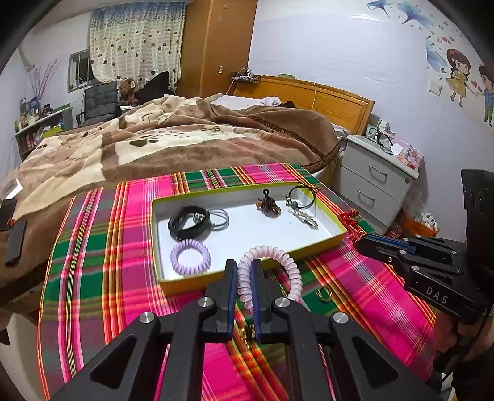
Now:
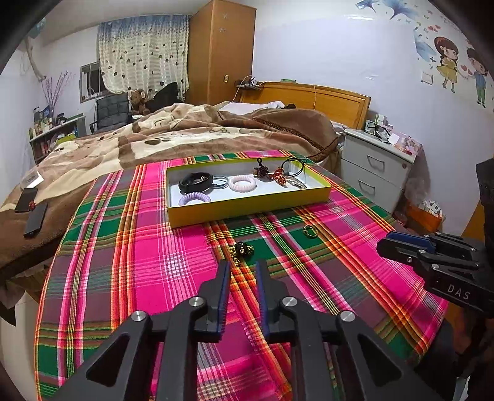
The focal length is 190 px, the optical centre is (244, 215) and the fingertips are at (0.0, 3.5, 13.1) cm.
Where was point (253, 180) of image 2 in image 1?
[256, 215]
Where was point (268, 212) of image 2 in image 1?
[278, 269]
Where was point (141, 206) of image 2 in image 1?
[124, 255]
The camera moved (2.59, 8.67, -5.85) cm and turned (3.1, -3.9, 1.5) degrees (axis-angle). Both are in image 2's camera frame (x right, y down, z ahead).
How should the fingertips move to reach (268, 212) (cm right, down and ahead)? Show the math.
In image 1: (278, 269)
Lens distortion: small
Corrected for the turn = (278, 269) rotated by (-3.1, 3.9, -1.5) degrees = (294, 280)
Shift in y = 280 - 212 = 68 px
Pixels from centre = 280 - 215 = 65 px
Depth = (focal length * move down - pixels from centre * move ahead) / shift = (190 * 8.67 - 65 * (-5.85)) / 68 = (1647.3 - (-380.25)) / 68 = 2027.55 / 68 = 29.8 cm
Right of the camera = (x - centre x) * depth / focal length = (268 - 244) * 29.8 / 190 = 3.8 cm
Down from the camera = (y - centre y) * depth / focal length = (212 - 215) * 29.8 / 190 = -0.5 cm
From the fingertips = (right, down, depth) - fingertips = (3.8, -0.5, 29.8) - (0.0, 3.5, 13.1) = (3.8, -4.0, 16.7) cm
Between the fingers? no
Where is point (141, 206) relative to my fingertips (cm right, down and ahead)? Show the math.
In image 1: (124, 255)
Lens distortion: too large to triangulate
Depth by eye ~ 28.6 cm
Right of the camera ~ -17.5 cm
Down from the camera ~ -1.6 cm
From the fingertips = (right, down, depth) - fingertips = (-17.5, -1.6, 28.6) - (0.0, 3.5, 13.1) = (-17.5, -5.1, 15.5) cm
Between the fingers? no
